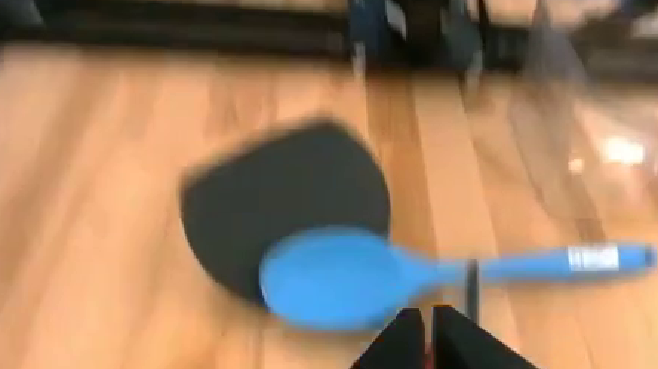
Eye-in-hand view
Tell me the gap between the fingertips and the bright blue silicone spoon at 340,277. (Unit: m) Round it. About 0.18 m
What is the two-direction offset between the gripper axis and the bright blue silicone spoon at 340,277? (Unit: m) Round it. 0.04 m to the left, then 0.06 m down
